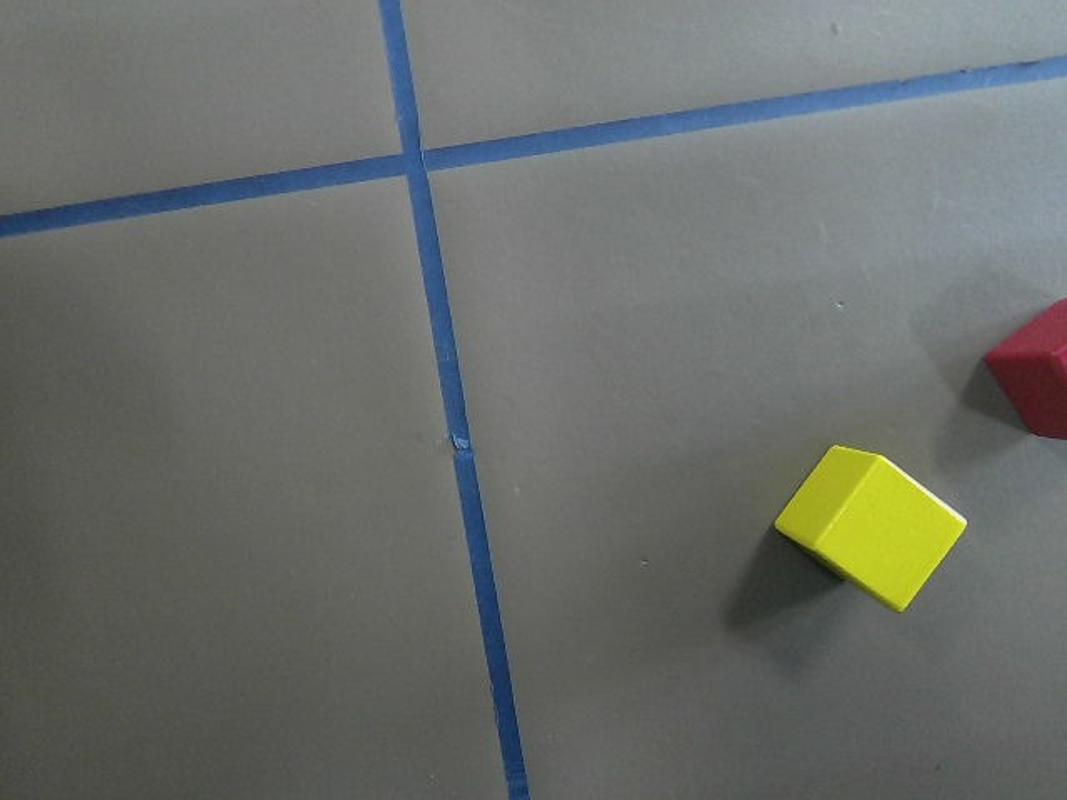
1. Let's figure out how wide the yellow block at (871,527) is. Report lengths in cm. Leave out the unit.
6.6
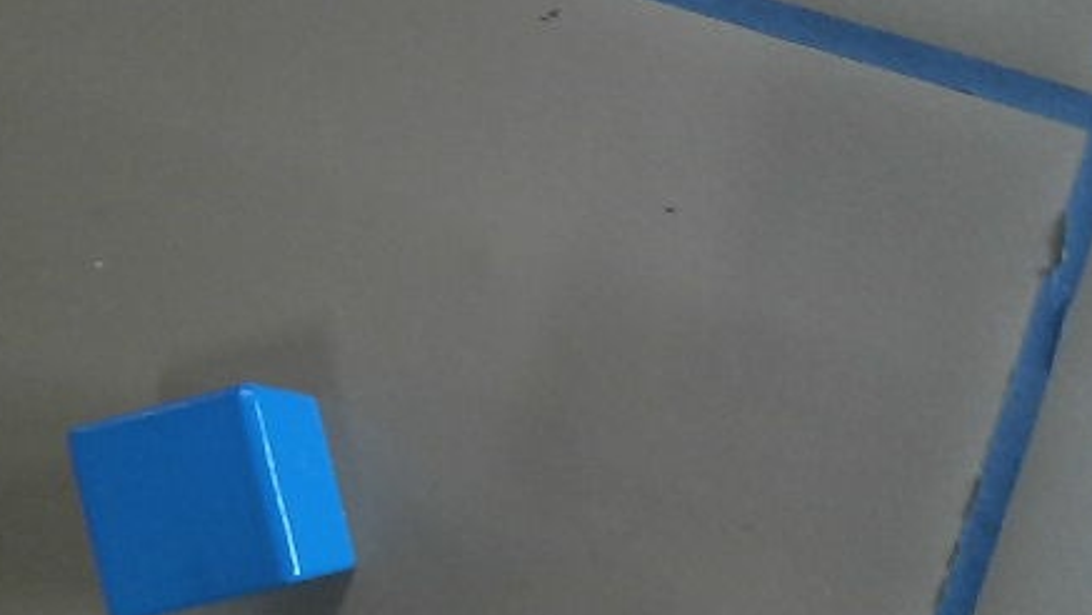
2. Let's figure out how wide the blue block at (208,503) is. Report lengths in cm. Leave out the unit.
6.4
